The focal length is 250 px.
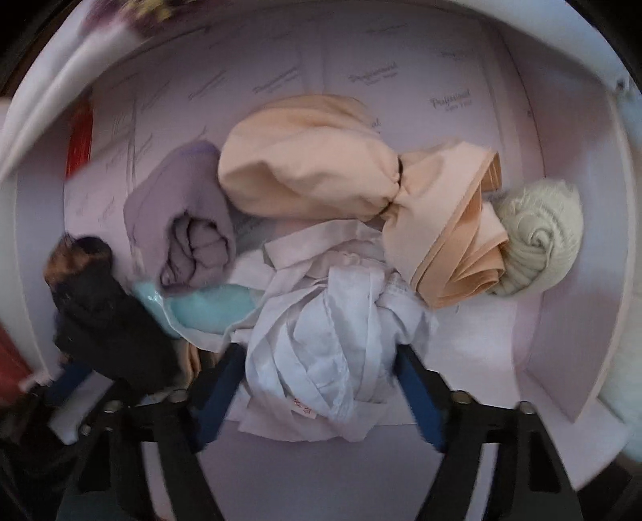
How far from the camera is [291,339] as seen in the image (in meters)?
0.099

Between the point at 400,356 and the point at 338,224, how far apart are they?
71 millimetres

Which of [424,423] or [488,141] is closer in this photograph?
[424,423]

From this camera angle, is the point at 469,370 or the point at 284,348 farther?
the point at 469,370

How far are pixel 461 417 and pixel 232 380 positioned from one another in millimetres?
83

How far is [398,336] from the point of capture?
0.103m

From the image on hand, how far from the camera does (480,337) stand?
0.497ft

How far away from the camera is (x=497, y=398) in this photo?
15.0 cm

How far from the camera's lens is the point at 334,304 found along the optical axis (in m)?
0.097

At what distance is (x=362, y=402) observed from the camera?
10.1 centimetres

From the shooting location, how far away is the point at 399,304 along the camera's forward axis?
10.5 cm

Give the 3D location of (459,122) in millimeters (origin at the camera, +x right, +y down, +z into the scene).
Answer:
(100, -109, 129)

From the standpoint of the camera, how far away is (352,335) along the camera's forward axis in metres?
0.095

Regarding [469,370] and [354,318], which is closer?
[354,318]

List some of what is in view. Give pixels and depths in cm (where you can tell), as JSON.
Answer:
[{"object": "lilac roll", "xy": [185, 216]}, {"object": "cream knit roll", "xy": [537, 236]}, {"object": "crumpled white cloth", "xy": [328, 341], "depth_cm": 9.3}]

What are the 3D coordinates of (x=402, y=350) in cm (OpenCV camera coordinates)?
(3.6, 3.2, 9.7)

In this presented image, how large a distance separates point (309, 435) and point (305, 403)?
31mm

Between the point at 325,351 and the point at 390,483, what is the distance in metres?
0.131
